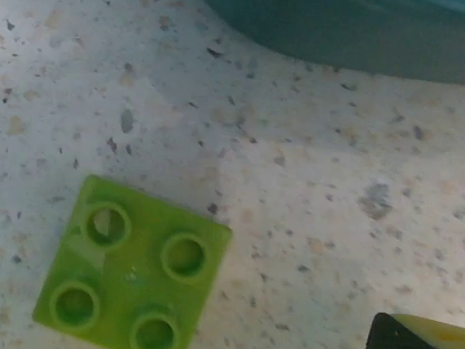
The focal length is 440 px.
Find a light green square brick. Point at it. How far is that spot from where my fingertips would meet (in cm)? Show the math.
Where the fingertips would meet: at (178, 338), depth ≈ 9.3 cm
Light green square brick: at (133, 271), depth ≈ 8.6 cm
Forward = object depth - fingertip depth = 8.6 - 9.3 = -0.7 cm
Right of the fingertips ≈ -0.9 cm
Down from the fingertips ≈ -1.6 cm
Total distance = √(forward² + right² + down²) = √((-0.7)² + (-0.9)² + (-1.6)²) = 2.0 cm
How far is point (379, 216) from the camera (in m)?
0.107
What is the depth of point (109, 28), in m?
0.105
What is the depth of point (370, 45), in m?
0.071
